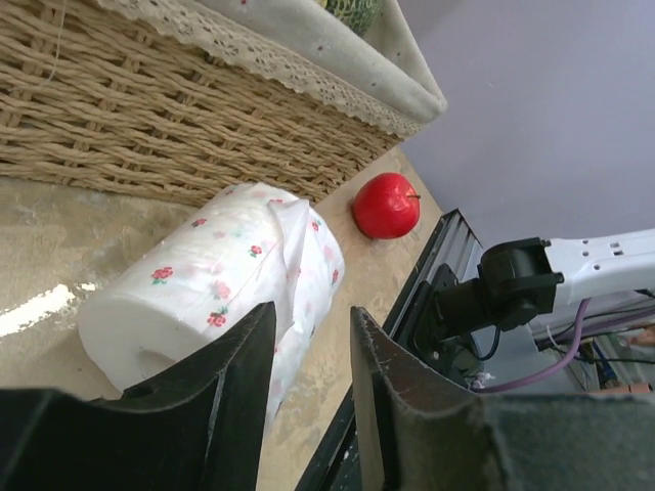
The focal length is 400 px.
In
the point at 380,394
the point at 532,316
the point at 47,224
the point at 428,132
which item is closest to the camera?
the point at 380,394

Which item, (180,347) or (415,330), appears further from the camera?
(415,330)

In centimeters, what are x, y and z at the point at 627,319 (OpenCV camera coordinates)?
(51.0, 12.3, 68.5)

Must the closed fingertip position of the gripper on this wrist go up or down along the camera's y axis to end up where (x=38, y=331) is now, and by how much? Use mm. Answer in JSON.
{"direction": "down", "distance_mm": 20}

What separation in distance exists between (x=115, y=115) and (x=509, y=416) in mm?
238

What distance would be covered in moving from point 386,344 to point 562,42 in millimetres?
669

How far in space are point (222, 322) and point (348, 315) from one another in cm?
24.3

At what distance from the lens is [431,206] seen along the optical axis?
0.692 m

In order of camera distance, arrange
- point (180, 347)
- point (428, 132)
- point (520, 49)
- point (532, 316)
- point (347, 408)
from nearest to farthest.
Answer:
point (180, 347), point (347, 408), point (532, 316), point (520, 49), point (428, 132)

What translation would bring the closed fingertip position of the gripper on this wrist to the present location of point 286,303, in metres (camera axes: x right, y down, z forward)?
(-0.016, 0.003, 0.054)

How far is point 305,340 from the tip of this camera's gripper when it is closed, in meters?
0.078

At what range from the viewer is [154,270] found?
17.4 centimetres

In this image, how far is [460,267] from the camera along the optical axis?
658 mm

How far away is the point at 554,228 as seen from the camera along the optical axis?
705 millimetres

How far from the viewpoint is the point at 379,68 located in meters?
0.233

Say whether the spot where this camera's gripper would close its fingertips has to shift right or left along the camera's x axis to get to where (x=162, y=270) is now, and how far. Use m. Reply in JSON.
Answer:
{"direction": "left", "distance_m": 0.068}

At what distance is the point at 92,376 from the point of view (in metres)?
0.218

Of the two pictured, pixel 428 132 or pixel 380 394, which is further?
pixel 428 132

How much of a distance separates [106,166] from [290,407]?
21.2cm

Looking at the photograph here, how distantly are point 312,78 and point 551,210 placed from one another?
0.612 metres

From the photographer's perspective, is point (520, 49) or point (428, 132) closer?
point (520, 49)

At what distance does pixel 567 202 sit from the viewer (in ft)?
2.215

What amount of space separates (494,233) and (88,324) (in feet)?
2.322

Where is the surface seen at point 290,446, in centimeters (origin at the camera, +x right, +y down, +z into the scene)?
(-3.2, 14.5, 29.1)

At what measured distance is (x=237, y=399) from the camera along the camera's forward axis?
0.091 m

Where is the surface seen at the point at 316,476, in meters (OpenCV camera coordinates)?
(-0.013, 0.171, 0.298)

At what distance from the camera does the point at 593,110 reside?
0.604 m
